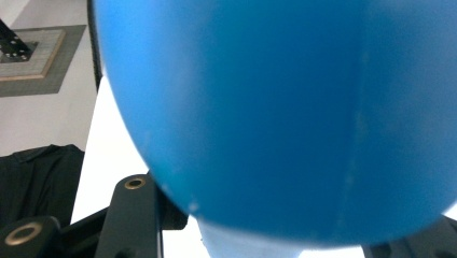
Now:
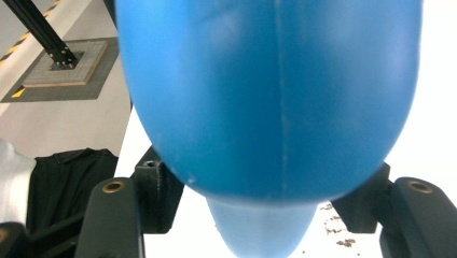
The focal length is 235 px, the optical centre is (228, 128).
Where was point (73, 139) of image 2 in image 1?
[34, 136]
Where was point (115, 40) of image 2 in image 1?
[74, 29]
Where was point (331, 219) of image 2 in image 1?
hidden
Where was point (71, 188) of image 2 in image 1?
[37, 186]
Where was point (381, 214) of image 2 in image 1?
on the gripper
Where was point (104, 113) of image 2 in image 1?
[67, 108]
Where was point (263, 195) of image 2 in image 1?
moved
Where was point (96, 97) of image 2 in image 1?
[57, 91]
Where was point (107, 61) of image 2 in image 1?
[66, 52]
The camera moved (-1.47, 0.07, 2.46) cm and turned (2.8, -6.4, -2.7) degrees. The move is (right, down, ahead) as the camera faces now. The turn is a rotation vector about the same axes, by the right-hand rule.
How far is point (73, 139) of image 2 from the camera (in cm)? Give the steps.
Match in image 1: (34, 136)
Lens distortion: small
Without the rotation = (34, 136) rotated by (-2.8, 6.4, 2.7) degrees = (74, 139)
Parallax in x = 74 - 73 = 1 px, too small to triangulate
Estimated depth ≈ 119.0 cm
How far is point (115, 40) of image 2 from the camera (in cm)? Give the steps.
Match in image 1: (74, 29)
Lens distortion: small
Without the rotation = (74, 29) rotated by (-2.8, 6.4, 2.7) degrees = (116, 42)
Parallax in y = 42 - 40 = 2 px, too small to triangulate
Estimated depth ≈ 167.8 cm
